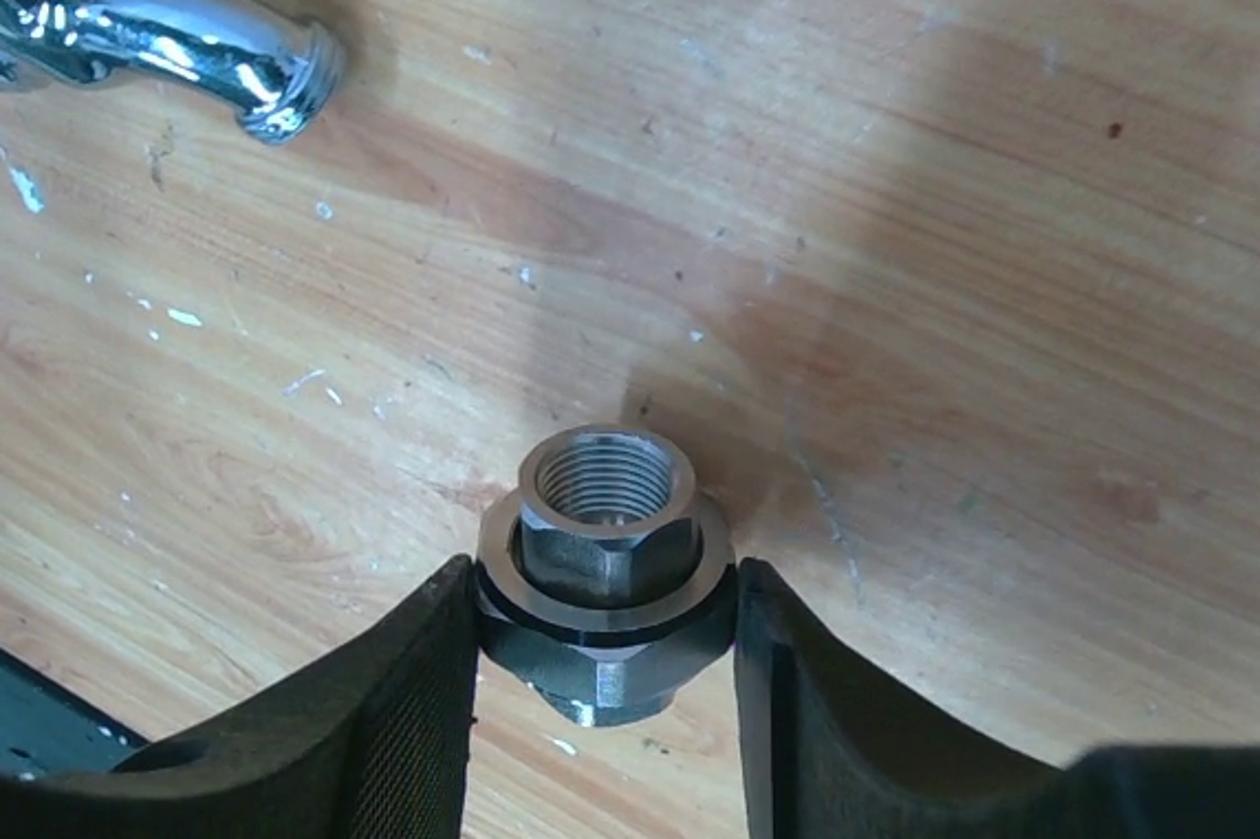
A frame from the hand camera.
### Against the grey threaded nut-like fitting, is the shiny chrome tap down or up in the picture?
up

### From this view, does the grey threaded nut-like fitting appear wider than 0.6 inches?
Yes.

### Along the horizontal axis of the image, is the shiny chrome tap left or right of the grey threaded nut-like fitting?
left

